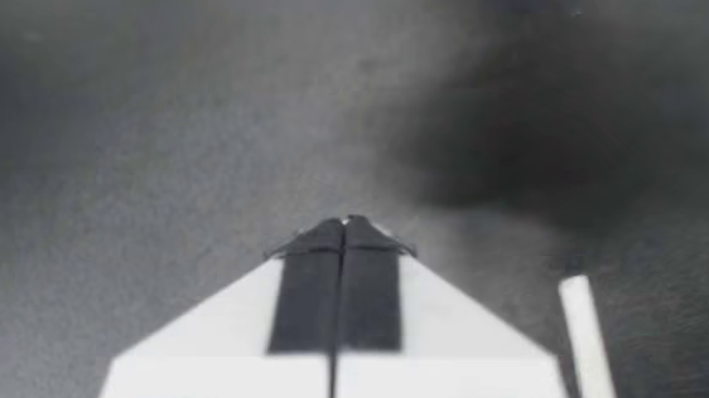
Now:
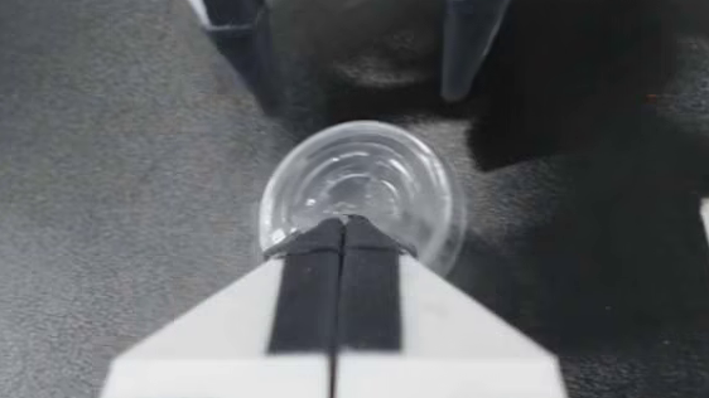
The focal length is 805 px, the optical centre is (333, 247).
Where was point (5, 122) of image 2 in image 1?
[101, 214]
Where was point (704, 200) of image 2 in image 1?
[560, 279]
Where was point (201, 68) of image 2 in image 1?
[243, 185]
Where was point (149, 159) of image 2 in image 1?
[204, 242]
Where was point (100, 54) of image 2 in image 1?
[173, 172]
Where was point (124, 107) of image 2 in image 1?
[188, 207]
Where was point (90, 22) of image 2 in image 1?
[166, 150]
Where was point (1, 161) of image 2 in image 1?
[97, 239]
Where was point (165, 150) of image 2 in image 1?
[216, 236]
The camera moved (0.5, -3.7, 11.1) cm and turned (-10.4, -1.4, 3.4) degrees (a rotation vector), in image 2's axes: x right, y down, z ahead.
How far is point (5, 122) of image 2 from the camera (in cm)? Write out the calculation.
Same point in image 1: (101, 214)
Lens distortion: small
Corrected for the turn = (101, 214) rotated by (10.4, 1.4, -3.4) degrees = (111, 79)
Parallax in x = 111 − 5 = 106 px
Pixels from centre = 111 − 333 = -222 px
Depth = (focal length × move right − pixels from centre × move ahead) / parallax = (805 × 0.5 − (-222) × 11.1) / 106 = (402.5 − (-2464.2)) / 106 = 2866.7 / 106 = 27.0 cm
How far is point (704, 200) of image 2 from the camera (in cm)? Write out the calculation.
Same point in image 1: (560, 279)
Lens distortion: small
Corrected for the turn = (560, 279) rotated by (10.4, 1.4, -3.4) degrees = (581, 117)
Parallax in x = 581 − 704 = -123 px
Pixels from centre = 581 − 333 = 248 px
Depth = (focal length × move right − pixels from centre × move ahead) / parallax = (805 × 0.5 − 248 × 11.1) / (-123) = (402.5 − 2752.8) / (-123) = -2350.3 / (-123) = 19.1 cm
